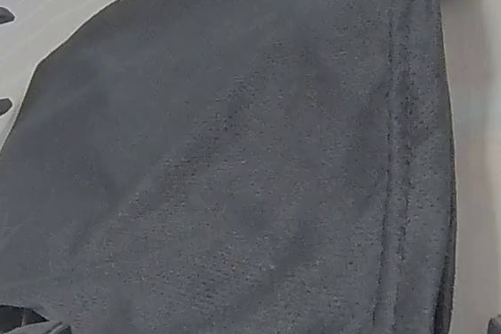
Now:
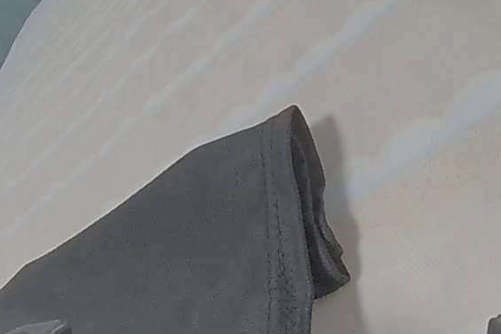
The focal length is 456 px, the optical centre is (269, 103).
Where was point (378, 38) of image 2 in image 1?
out of view
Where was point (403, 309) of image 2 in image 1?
out of view
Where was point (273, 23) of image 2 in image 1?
out of view
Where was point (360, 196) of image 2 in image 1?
out of view
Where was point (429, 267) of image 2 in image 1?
out of view
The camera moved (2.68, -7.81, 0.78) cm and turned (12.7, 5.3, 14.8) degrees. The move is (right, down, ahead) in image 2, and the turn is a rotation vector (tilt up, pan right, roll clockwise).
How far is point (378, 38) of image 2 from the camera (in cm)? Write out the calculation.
In image 1: out of view, so can't triangulate
Depth ~ 20.3 cm
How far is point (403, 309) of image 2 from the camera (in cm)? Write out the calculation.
In image 1: out of view, so can't triangulate
Depth ~ 13.0 cm
